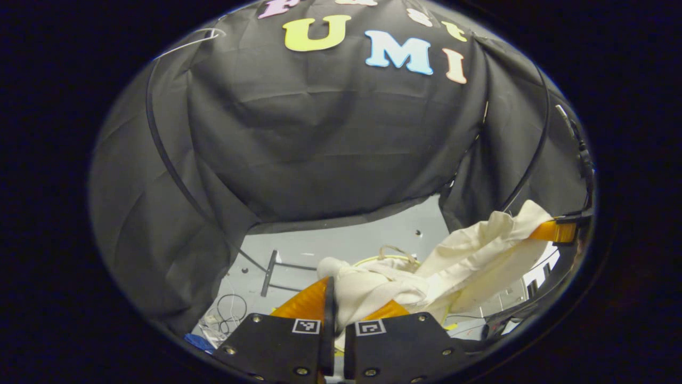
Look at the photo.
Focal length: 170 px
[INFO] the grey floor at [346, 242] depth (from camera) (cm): 118
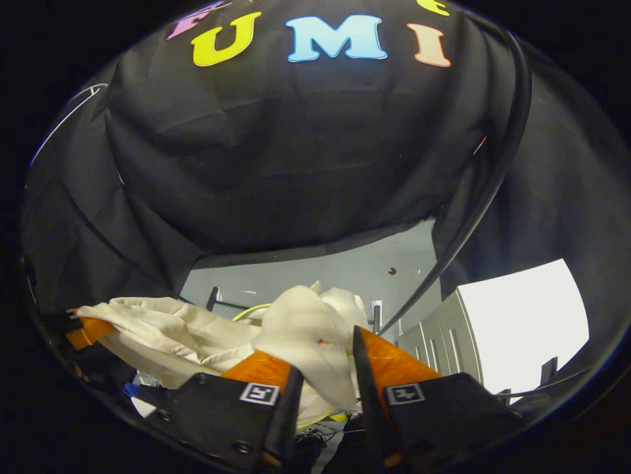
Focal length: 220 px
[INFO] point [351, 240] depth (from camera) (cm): 126
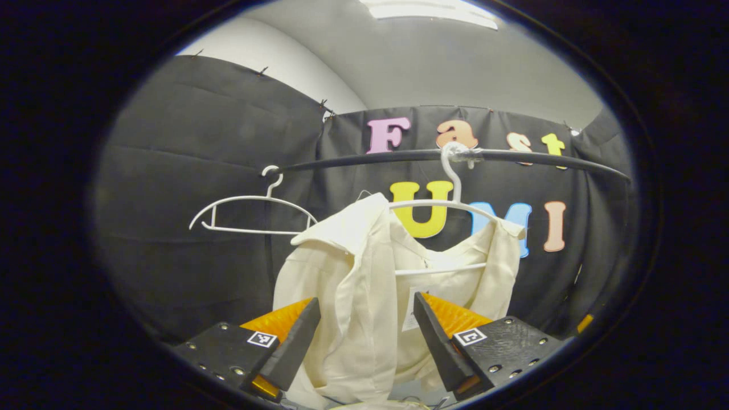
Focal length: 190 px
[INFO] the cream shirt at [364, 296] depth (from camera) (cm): 16
